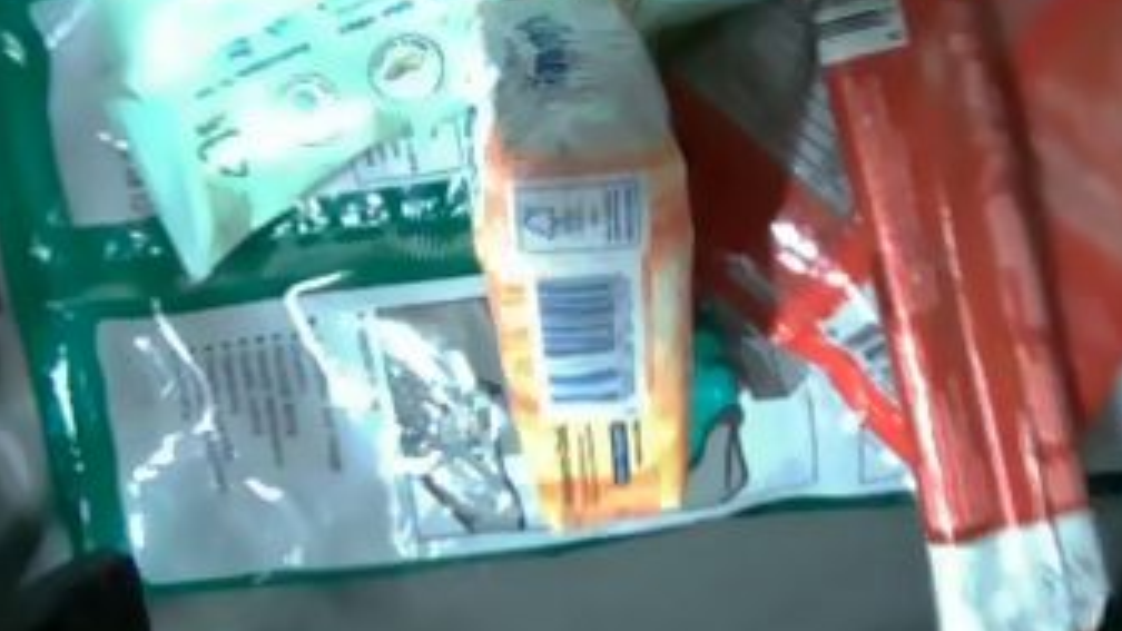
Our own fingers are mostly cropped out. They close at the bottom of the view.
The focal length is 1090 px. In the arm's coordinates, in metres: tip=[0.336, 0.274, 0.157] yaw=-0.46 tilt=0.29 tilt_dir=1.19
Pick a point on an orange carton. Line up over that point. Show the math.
Orange carton: pixel (589, 265)
Going straight down, the gripper lands at: (621, 389)
Offset right in the image ≈ -0.004 m
Offset up in the image ≈ 0.020 m
Image right, in the arm's axes = (cos(yaw), sin(yaw)) = (cos(-0.46), sin(-0.46)) = (0.896, -0.444)
Image up, in the arm's axes = (-sin(yaw), cos(yaw)) = (0.444, 0.896)
Move = offset right × image right + offset up × image up = -0.004 × (0.896, -0.444) + 0.020 × (0.444, 0.896) = (0.005, 0.020) m
New position = tip + move = (0.336, 0.274) + (0.005, 0.020) = (0.341, 0.294) m
Length of the move = √(0.005² + 0.020²) = 0.021 m
Lined up before the move (within 0.02 m)? 0.021 ≥ 0.02, so no
